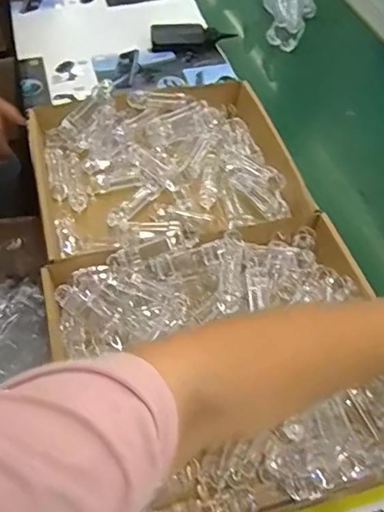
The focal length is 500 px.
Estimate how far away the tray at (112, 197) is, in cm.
63.5
